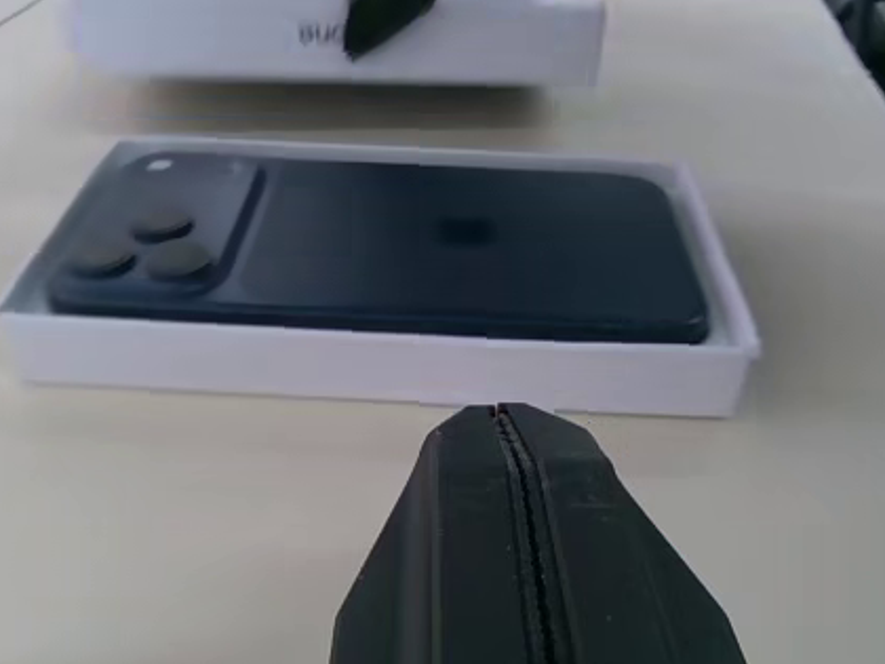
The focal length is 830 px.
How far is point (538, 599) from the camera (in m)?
0.06
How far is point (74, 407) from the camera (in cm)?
19.6
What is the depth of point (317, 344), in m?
0.19
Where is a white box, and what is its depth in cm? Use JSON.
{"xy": [458, 38], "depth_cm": 28.0}
